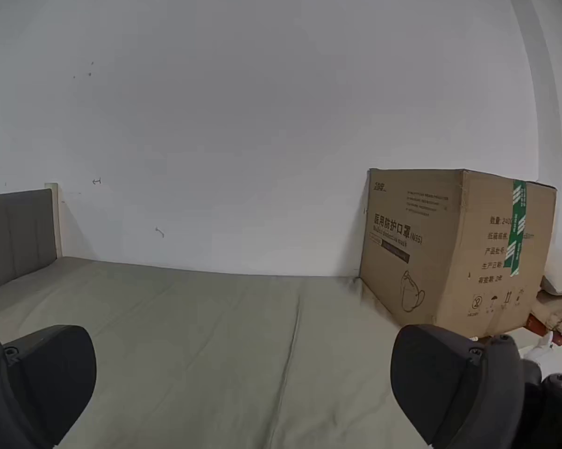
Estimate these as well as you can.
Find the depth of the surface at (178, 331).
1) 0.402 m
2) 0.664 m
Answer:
2) 0.664 m
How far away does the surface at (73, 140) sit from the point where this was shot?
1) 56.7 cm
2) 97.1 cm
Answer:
2) 97.1 cm
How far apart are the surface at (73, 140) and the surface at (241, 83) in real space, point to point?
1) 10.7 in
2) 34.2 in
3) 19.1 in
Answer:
2) 34.2 in
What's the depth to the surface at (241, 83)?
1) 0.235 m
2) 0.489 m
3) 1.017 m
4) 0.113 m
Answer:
3) 1.017 m
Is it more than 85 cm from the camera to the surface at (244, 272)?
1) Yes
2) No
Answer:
1) Yes
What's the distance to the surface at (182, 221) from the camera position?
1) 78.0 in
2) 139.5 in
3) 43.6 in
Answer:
3) 43.6 in
